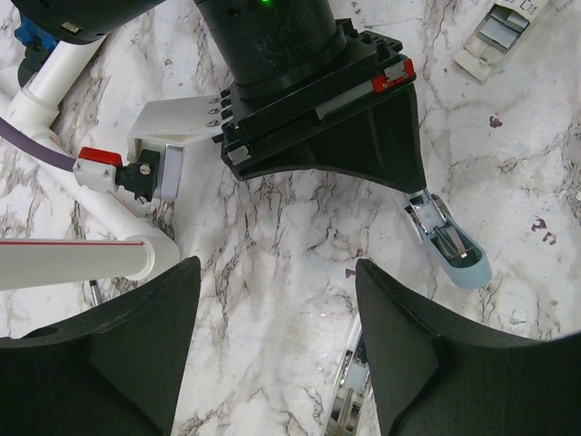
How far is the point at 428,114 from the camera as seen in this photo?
267mm

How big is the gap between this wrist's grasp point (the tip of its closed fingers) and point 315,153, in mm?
73

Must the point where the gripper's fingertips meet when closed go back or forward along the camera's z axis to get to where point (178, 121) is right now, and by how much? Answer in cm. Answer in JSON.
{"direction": "forward", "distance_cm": 3.9}

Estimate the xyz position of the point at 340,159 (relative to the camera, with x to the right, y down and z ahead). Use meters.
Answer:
(0.027, -0.035, 0.201)

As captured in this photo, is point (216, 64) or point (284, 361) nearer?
point (284, 361)

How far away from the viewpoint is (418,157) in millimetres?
210

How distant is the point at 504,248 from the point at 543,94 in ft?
0.369

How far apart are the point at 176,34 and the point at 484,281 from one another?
1.042 feet

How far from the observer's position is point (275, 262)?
0.288 meters

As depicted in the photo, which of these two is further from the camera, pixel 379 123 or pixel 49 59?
pixel 49 59

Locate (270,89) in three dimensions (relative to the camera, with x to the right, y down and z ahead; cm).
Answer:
(-1.0, -6.2, 16.5)

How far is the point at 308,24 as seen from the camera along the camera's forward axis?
0.152 m

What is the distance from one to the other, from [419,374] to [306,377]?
22.2 cm

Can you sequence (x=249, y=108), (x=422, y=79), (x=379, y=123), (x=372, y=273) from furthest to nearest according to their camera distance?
(x=422, y=79), (x=379, y=123), (x=249, y=108), (x=372, y=273)

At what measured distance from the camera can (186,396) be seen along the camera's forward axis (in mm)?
300

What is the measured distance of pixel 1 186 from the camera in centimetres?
35.6

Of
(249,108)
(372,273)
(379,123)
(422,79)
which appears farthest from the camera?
(422,79)

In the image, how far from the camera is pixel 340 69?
0.504ft

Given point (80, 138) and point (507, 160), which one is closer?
point (507, 160)

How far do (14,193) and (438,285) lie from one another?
1.325 feet

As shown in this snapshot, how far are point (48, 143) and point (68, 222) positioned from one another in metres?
0.074

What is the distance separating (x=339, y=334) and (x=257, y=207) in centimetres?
12.0

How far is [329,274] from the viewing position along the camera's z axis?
278 mm

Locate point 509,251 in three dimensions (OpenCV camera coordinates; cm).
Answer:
(15.3, 2.0, 25.0)

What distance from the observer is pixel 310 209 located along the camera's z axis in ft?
0.931

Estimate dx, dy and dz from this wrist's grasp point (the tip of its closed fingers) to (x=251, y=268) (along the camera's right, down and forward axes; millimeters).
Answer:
(-28, 19, 144)

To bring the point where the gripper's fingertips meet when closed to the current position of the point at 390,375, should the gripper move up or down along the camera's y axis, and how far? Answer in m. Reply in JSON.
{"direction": "down", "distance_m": 0.023}
